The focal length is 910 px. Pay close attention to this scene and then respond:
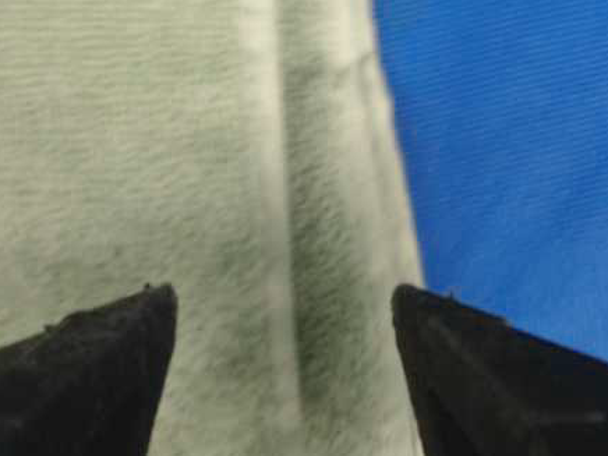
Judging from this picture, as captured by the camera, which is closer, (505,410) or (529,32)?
(505,410)

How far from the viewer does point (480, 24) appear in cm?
21.0

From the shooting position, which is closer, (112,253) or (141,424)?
(141,424)

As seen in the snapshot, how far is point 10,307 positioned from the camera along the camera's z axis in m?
0.198

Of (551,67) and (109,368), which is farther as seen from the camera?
(551,67)

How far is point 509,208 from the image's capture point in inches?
8.20

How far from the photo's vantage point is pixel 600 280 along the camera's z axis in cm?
20.8

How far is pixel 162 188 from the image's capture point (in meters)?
0.201

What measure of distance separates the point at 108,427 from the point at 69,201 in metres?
0.085

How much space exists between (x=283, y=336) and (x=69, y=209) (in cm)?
5.5

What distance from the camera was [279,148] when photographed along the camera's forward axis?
0.202 metres

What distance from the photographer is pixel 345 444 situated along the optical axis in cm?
19.7

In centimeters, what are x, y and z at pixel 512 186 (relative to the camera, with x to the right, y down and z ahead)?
(4.8, -1.0, 20.9)

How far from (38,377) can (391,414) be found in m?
0.109

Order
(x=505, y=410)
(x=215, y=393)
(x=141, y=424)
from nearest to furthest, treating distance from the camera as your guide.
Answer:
(x=505, y=410) < (x=141, y=424) < (x=215, y=393)

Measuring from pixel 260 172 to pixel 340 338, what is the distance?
0.134 ft

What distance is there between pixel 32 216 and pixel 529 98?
4.53 inches

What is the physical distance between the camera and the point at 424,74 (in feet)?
0.686

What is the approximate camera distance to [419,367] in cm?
14.9

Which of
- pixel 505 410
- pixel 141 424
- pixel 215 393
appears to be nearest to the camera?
pixel 505 410

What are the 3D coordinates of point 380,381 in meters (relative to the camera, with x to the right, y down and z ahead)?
(0.017, 0.034, 0.199)

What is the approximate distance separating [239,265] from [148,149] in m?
0.033

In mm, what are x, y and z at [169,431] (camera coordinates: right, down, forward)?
(-29, 44, 195)
